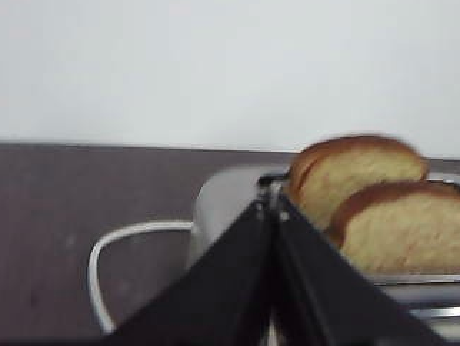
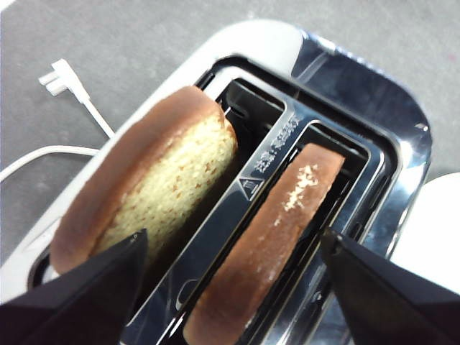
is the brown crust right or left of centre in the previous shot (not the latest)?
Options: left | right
right
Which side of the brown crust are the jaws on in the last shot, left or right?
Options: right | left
right
